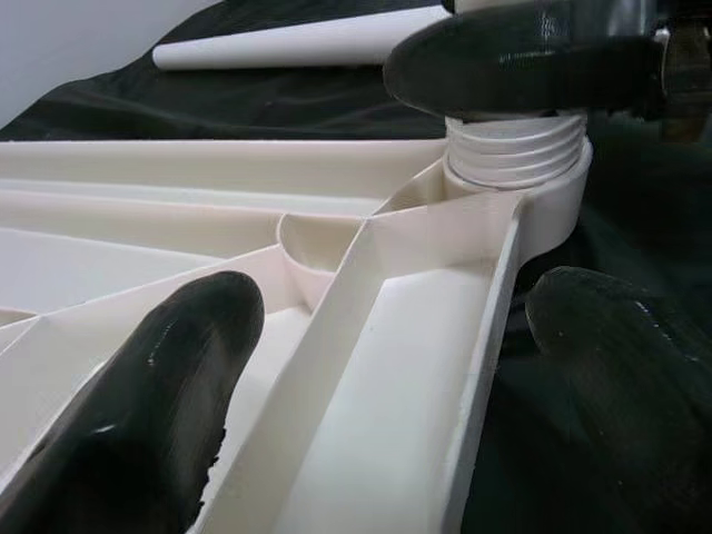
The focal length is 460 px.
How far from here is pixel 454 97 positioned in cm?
14.3

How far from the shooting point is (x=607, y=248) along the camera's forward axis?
0.18m

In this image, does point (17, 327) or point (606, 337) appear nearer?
point (606, 337)

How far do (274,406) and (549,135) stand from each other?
0.398 ft

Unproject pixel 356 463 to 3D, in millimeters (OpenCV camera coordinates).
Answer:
(0, 57, 129)

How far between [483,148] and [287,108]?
24.1 cm

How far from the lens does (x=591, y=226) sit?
189 millimetres

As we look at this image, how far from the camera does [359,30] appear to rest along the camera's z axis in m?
0.36

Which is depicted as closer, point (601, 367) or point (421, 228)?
point (601, 367)

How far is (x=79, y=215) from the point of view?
27.4 centimetres

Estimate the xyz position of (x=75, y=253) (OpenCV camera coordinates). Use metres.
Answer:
(-0.170, -0.007, 0.269)

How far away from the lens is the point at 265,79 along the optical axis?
406 mm

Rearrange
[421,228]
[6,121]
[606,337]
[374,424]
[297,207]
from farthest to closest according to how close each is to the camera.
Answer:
1. [6,121]
2. [297,207]
3. [421,228]
4. [374,424]
5. [606,337]

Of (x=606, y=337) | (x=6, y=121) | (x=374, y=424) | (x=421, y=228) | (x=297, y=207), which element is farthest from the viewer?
(x=6, y=121)

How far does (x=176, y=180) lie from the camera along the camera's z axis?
27.4 cm

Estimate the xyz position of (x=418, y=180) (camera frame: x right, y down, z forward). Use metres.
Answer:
(0.026, -0.036, 0.191)

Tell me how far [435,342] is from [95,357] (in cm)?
14.1

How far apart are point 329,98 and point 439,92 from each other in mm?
227

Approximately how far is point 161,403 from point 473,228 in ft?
0.43

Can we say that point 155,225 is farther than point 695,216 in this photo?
Yes

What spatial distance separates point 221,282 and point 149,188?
0.23 metres

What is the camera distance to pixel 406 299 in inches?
6.70

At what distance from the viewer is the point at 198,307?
77 millimetres
